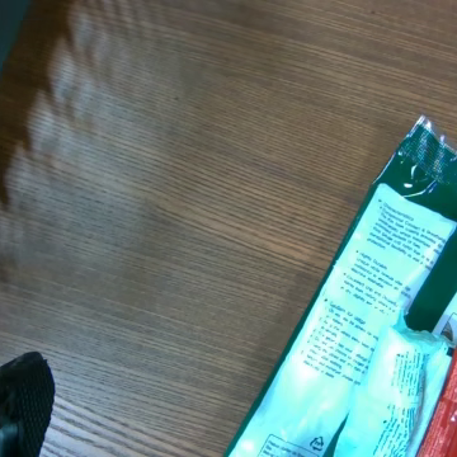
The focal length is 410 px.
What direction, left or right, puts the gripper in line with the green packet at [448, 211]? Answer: Right.
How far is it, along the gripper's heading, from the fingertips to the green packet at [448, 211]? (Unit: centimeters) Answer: 15.5 cm.
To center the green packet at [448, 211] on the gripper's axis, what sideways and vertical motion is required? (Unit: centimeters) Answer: Right 10.7 cm, down 2.5 cm.
